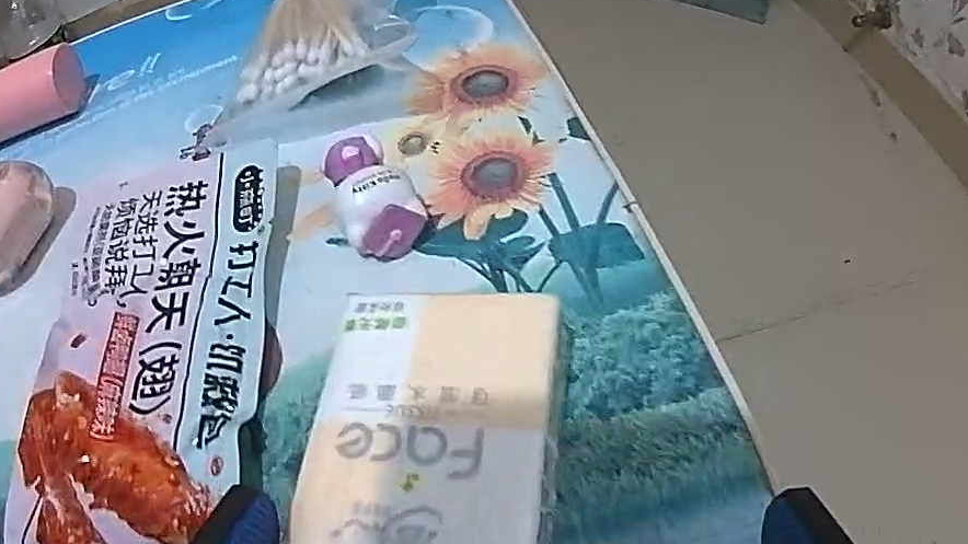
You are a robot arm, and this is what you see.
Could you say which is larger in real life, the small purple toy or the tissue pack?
the tissue pack
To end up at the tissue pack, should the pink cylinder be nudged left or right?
right
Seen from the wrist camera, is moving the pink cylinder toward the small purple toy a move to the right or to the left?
right
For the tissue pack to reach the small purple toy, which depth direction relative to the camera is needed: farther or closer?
farther
